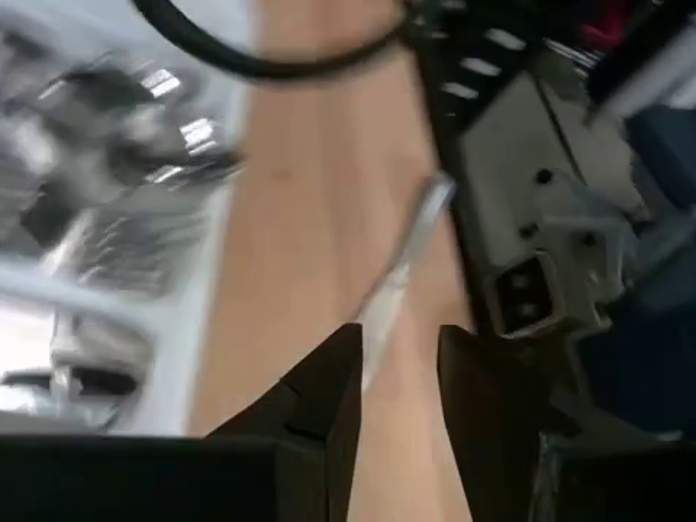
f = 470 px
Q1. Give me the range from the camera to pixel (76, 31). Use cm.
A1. 25.2 cm

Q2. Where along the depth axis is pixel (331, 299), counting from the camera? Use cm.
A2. 24.8 cm

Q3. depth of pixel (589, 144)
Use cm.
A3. 247.5 cm

